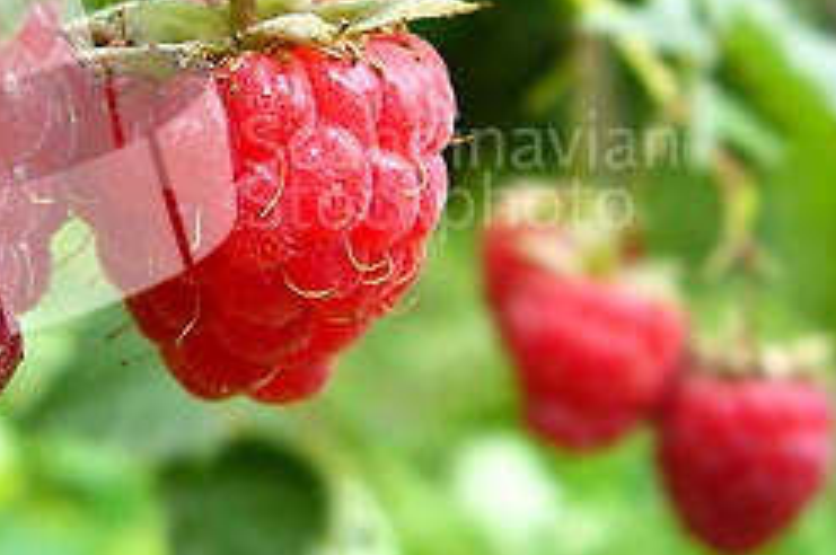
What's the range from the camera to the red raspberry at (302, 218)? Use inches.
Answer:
The red raspberry at (302, 218) sits about 6.7 in away.
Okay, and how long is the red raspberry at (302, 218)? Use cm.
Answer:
That's around 2.3 cm.
